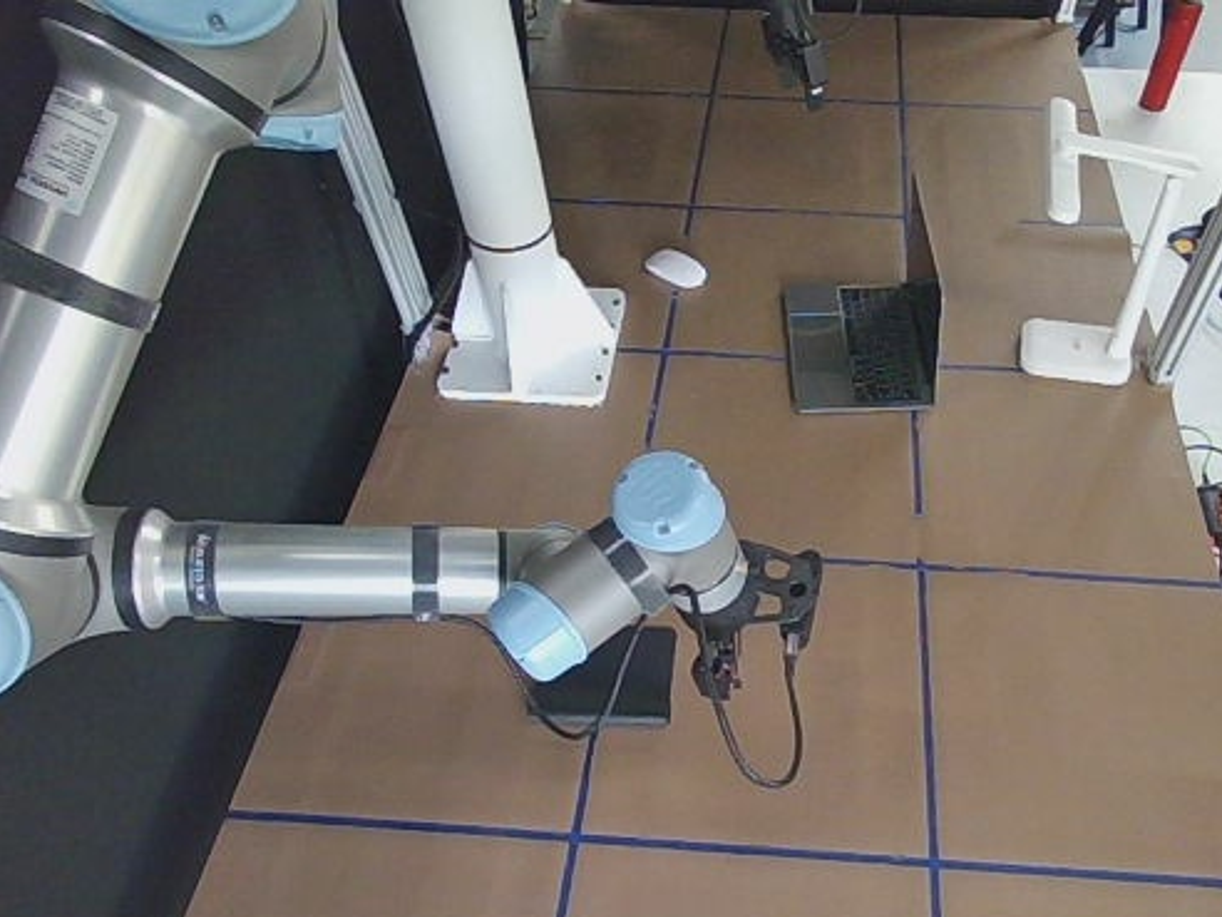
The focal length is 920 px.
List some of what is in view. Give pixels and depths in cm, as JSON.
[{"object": "grey laptop", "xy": [878, 344], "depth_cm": 149.5}, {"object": "black mouse pad", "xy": [644, 689], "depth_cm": 112.7}, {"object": "white desk lamp", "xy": [1049, 351], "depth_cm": 145.4}, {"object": "white computer mouse", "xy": [681, 269], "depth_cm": 156.7}, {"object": "red cylinder", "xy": [1176, 38], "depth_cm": 200.6}]
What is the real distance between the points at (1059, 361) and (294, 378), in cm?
113.8
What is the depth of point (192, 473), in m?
1.064
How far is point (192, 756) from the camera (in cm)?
113.3
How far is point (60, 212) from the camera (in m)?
0.523
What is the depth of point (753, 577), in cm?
78.2
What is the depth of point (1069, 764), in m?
1.078
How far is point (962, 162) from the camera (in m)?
1.808
